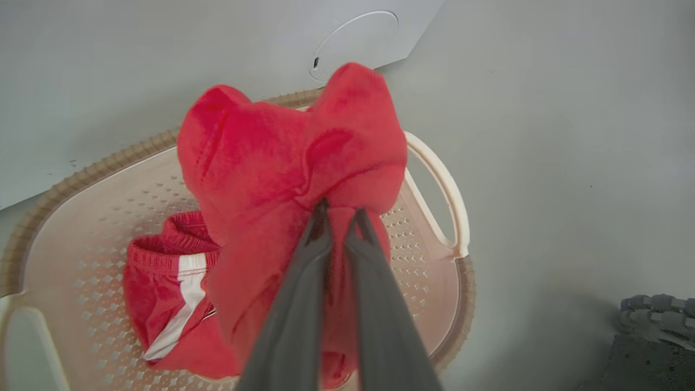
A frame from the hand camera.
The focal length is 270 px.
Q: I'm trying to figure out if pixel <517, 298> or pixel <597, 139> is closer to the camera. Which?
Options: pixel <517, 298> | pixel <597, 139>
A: pixel <517, 298>
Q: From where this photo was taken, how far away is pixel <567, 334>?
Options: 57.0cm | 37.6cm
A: 37.6cm
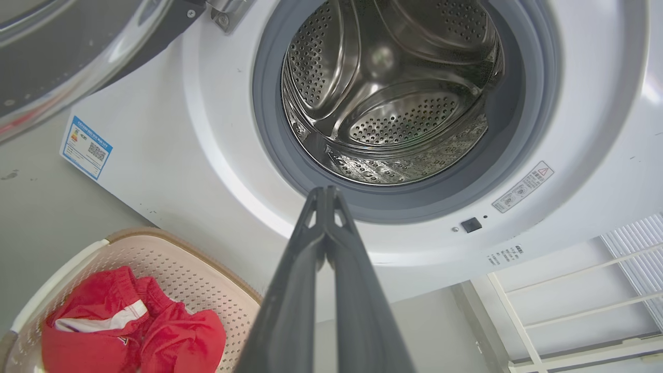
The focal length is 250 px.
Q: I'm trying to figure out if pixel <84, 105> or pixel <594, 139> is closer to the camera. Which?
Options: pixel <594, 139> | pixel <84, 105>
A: pixel <594, 139>
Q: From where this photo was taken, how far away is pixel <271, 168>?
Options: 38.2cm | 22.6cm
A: 38.2cm
